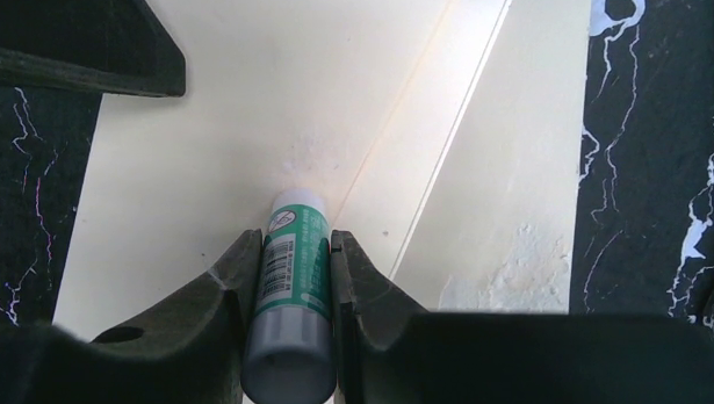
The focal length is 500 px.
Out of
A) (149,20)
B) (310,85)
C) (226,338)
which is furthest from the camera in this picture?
(310,85)

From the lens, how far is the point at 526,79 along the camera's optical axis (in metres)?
0.163

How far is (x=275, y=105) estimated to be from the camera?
158mm

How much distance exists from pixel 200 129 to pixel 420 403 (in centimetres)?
13.3

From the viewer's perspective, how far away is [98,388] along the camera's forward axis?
0.045 meters

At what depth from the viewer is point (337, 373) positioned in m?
0.103

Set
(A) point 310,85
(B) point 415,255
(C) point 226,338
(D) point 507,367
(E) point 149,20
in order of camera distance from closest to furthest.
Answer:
(D) point 507,367 < (C) point 226,338 < (E) point 149,20 < (A) point 310,85 < (B) point 415,255

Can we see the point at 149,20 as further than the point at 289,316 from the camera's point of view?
Yes

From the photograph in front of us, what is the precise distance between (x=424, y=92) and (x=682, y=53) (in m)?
0.083

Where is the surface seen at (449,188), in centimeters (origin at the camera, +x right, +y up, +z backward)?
(3.1, 0.5, -17.3)

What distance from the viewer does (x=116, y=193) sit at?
16.3cm

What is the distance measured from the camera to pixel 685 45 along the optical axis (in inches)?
6.43

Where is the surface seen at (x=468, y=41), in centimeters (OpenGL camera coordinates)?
(3.4, 5.0, -15.7)

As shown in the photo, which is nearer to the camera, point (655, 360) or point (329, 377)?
point (655, 360)

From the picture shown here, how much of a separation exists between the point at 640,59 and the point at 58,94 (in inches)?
7.29

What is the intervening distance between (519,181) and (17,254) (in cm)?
17.5

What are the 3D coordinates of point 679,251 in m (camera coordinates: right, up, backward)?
(0.115, -0.018, -0.189)

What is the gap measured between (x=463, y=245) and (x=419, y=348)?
0.469 feet

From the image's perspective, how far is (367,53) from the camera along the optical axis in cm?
15.5

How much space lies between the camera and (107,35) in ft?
0.396

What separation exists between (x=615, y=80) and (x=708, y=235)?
6.9 cm

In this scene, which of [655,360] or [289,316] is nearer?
[655,360]

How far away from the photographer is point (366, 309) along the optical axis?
0.284 ft
